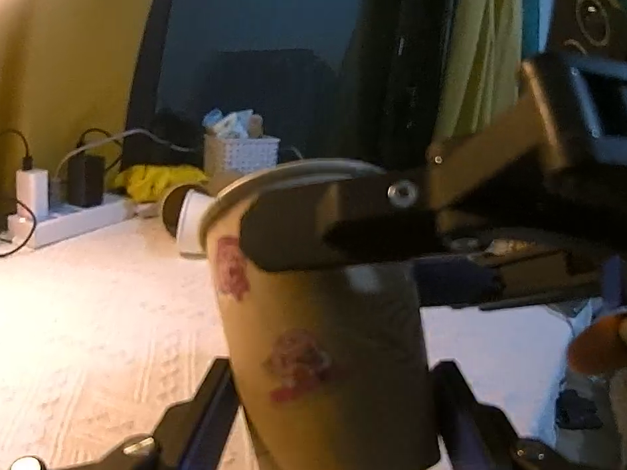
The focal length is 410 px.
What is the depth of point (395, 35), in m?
1.077
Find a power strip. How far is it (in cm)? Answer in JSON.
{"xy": [63, 223], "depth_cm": 41.2}
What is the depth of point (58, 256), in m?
0.369
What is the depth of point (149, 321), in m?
0.296
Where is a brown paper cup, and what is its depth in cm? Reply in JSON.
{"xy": [329, 354], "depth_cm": 9.4}
